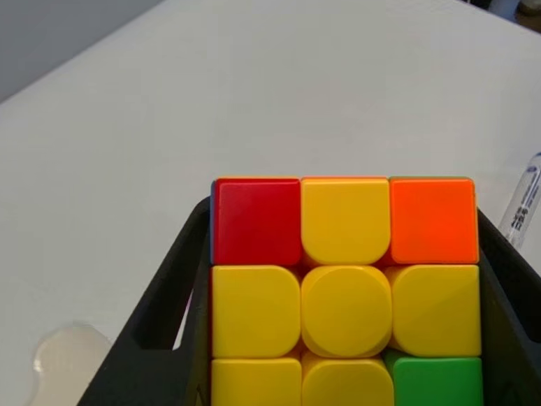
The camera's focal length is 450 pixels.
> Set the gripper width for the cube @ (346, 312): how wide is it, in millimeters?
19 mm
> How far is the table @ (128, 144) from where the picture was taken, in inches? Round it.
13 in
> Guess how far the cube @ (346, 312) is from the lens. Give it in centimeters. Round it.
10 cm
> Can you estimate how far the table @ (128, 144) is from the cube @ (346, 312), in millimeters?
276 mm
